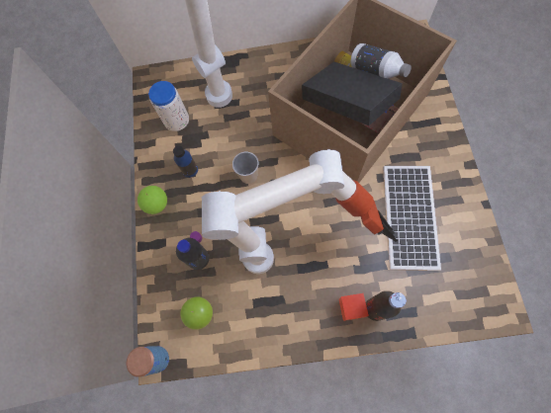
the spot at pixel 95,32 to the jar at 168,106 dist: 162 cm
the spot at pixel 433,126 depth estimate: 117 cm
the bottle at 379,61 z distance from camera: 98 cm
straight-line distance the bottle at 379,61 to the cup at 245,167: 46 cm
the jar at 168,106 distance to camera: 109 cm
